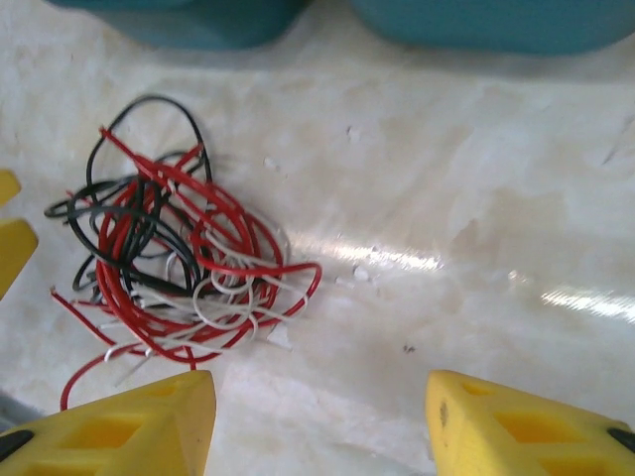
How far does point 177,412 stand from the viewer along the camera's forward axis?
0.071 metres

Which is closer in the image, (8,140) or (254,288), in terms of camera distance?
(254,288)

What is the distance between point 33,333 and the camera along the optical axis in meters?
0.283

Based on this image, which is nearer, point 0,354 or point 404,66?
point 404,66

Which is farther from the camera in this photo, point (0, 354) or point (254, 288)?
point (0, 354)

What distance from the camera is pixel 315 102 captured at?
216 mm

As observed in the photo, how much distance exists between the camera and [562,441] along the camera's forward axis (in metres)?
0.062

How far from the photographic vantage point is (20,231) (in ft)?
0.585

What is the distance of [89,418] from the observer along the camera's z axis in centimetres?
6.8

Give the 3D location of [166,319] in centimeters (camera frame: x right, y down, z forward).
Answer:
(-7.7, 3.9, 19.7)

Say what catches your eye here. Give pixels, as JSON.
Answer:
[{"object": "cables", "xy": [180, 258]}]

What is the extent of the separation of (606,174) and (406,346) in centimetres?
11.5

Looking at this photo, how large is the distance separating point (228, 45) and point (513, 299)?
199 mm

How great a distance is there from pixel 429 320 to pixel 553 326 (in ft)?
0.171

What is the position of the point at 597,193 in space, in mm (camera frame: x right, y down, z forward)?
(119, -21, 165)

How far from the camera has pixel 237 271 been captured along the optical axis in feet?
0.577

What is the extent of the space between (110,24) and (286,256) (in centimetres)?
17.0

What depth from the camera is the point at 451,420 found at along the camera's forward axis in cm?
7.7
